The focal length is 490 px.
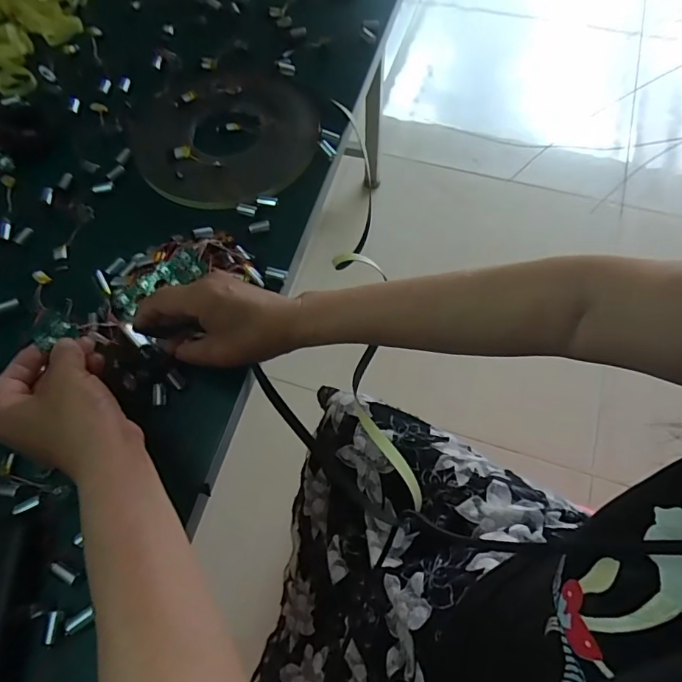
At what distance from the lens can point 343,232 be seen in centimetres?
153.1

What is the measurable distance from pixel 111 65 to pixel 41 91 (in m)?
0.08

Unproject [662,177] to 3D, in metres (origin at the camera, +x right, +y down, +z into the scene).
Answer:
(0.898, -0.458, 1.359)

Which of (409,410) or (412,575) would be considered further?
(409,410)

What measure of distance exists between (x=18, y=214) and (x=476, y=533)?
0.55m

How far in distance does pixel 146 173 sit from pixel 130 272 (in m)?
0.12

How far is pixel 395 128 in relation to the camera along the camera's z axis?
1.35m

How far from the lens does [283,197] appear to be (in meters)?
0.47

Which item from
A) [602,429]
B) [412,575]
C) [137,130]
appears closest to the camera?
[412,575]

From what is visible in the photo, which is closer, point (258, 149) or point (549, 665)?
point (549, 665)

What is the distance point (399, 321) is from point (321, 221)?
1.21m

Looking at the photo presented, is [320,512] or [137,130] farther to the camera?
[320,512]

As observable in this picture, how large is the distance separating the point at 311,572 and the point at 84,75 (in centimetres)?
69.7

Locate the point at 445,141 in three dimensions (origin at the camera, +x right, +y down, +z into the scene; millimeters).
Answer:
(298, -573, 1394)

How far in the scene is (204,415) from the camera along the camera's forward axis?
1.320 feet

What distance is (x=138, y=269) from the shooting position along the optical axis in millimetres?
428

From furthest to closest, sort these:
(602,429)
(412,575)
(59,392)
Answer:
(602,429), (412,575), (59,392)

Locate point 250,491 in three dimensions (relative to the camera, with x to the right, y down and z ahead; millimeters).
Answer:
(-156, 261, 842)

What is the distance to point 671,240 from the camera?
1.40m

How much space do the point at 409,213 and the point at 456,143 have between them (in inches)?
9.16

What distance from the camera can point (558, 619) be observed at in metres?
0.24

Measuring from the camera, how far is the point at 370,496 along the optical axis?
23.18 inches

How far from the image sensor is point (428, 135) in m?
1.40
